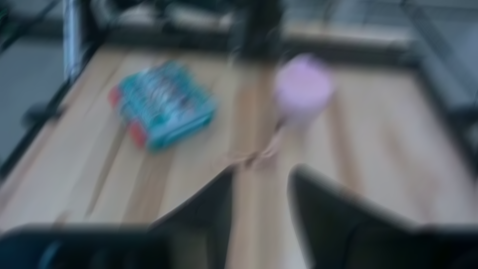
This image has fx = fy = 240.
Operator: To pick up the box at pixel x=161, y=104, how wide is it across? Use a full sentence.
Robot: For the box at pixel x=161, y=104, the width is 12.6 centimetres.
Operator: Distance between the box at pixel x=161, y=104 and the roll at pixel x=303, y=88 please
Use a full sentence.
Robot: The distance of the box at pixel x=161, y=104 from the roll at pixel x=303, y=88 is about 22.8 centimetres.
